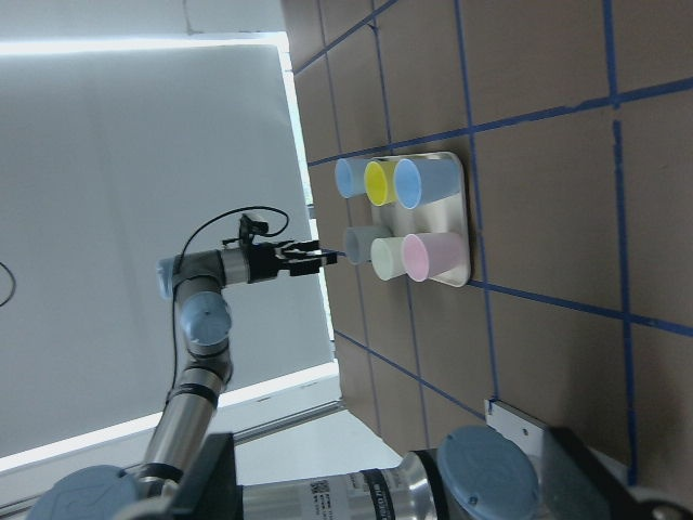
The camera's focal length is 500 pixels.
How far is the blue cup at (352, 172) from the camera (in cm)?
94.7
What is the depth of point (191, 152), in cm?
206.7
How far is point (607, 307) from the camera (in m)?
0.59
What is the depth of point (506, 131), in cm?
68.1
